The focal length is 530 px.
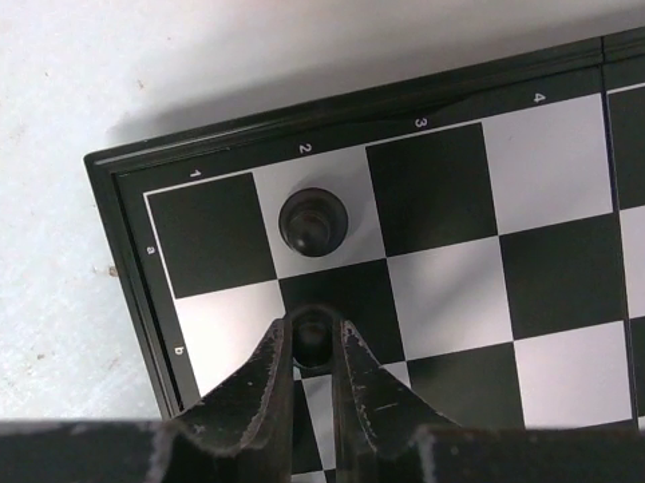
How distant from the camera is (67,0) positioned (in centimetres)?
17.6

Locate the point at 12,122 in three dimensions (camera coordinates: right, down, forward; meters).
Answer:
(-0.109, -0.042, 0.184)

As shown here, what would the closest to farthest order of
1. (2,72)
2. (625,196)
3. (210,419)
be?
(210,419) < (625,196) < (2,72)

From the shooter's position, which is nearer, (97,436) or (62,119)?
(97,436)

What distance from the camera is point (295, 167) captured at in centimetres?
16.2

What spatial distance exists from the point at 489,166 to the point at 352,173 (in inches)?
1.62

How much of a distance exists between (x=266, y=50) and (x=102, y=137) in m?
0.065

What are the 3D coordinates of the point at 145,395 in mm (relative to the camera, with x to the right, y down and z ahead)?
(-69, 60, 200)

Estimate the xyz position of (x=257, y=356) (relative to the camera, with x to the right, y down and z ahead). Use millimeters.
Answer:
(-14, 25, 110)

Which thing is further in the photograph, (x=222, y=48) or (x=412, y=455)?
(x=222, y=48)

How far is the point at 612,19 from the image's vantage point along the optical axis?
0.170m

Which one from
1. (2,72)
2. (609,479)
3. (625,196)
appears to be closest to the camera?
(609,479)

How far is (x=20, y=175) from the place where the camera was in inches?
7.36

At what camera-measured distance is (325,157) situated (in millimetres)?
161

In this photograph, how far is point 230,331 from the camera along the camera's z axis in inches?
6.78

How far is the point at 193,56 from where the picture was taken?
178 millimetres

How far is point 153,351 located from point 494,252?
116mm

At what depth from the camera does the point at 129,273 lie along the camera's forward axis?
0.169 m

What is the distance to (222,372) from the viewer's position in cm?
17.5

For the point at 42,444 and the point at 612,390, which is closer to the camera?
the point at 42,444

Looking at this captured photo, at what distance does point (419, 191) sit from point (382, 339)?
0.160 ft

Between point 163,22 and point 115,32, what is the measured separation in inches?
0.67

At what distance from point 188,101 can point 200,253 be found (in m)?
0.053
